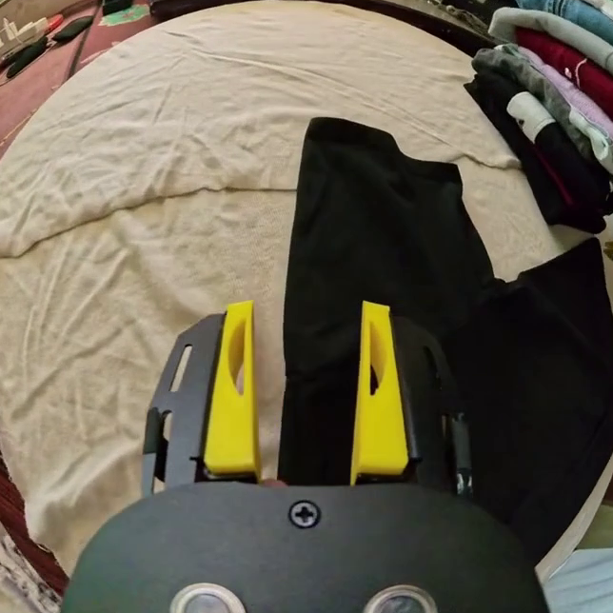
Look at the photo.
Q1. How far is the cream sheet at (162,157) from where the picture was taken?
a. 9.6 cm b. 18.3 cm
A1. b

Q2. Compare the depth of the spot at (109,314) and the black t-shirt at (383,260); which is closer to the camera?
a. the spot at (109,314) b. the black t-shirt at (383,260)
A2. a

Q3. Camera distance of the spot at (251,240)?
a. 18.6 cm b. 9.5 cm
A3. a

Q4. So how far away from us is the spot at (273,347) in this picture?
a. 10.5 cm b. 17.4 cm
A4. b

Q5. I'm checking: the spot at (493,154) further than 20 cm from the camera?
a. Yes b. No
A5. a

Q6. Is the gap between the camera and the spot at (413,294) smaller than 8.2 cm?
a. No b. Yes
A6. a

